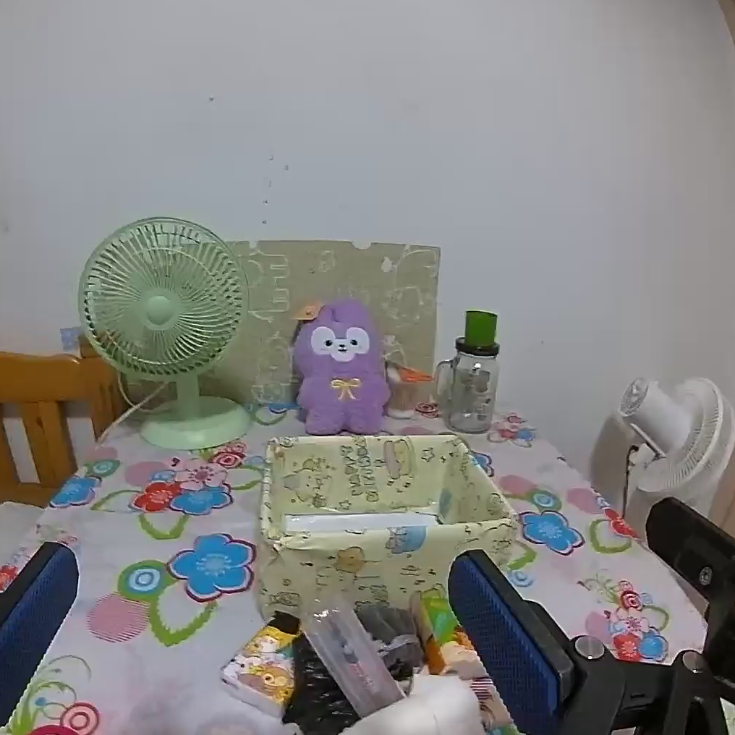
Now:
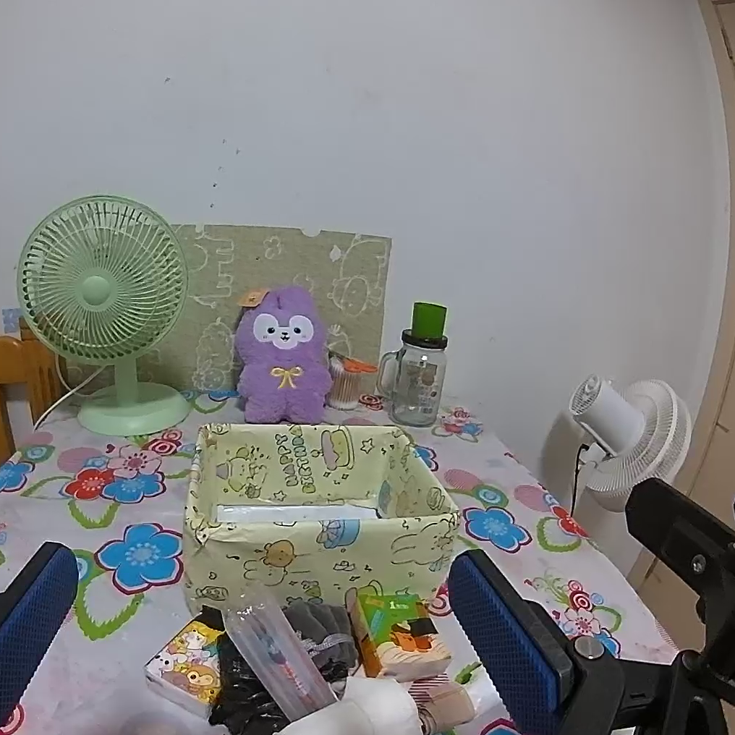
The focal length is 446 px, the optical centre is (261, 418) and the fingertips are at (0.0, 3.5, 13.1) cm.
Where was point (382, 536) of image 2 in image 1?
[446, 541]
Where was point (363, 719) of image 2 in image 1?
[427, 714]
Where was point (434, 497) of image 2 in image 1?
[493, 502]
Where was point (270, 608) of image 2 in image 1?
[343, 611]
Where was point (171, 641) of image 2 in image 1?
[245, 645]
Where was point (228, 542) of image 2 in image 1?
[303, 550]
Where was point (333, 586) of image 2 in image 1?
[399, 590]
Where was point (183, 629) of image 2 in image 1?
[257, 633]
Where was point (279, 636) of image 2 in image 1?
[352, 637]
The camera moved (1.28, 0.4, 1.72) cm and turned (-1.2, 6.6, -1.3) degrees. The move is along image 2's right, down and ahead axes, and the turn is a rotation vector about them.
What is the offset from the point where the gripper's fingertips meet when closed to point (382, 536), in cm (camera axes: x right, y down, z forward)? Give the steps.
Same point in image 1: (446, 541)
Lens distortion: too large to triangulate
Depth by eye ≈ 28.6 cm
Right of the camera ≈ 8.1 cm
Down from the camera ≈ 7.9 cm
From the fingertips = (right, down, depth) - fingertips = (8.1, 7.9, 28.6) - (0.0, 3.5, 13.1) = (8.1, 4.4, 15.5) cm
Would the fingertips close on that exact spot? no
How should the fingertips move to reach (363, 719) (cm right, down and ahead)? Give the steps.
Same point in image 1: (427, 714)
Lens distortion: too large to triangulate
Depth by eye ≈ 19.7 cm
Right of the camera ≈ 5.5 cm
Down from the camera ≈ 16.3 cm
From the fingertips = (right, down, depth) - fingertips = (5.5, 16.3, 19.7) - (0.0, 3.5, 13.1) = (5.5, 12.8, 6.6) cm
Would the fingertips close on that exact spot? no
